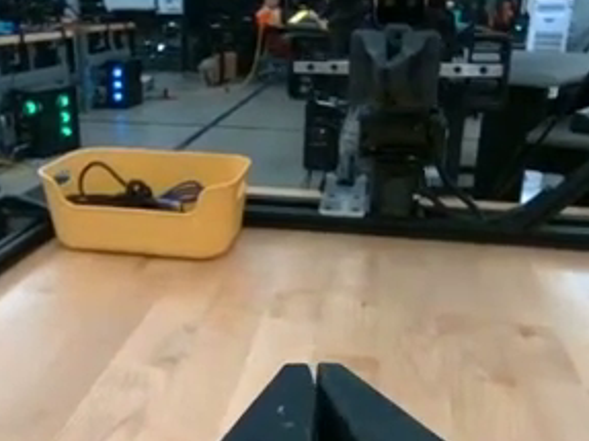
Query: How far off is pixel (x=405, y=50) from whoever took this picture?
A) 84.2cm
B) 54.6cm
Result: B
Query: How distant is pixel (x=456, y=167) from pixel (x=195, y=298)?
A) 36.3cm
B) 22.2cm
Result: A
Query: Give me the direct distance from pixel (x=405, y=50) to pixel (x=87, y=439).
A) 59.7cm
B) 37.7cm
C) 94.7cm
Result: B
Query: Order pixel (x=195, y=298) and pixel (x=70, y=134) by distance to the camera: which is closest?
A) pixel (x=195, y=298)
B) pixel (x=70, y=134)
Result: A
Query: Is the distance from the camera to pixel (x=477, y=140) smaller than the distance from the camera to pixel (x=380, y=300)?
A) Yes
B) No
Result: B
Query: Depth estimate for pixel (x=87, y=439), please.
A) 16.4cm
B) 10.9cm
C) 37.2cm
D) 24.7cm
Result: C
